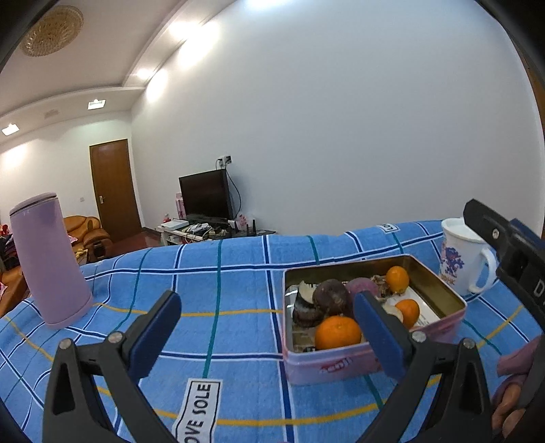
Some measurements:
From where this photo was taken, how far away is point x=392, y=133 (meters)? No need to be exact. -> Close to 0.92 meters.
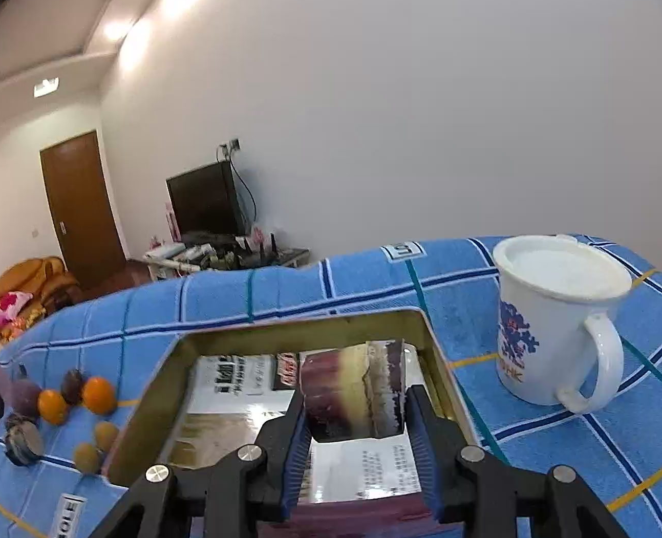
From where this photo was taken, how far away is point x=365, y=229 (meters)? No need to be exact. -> Close to 1.38 meters.
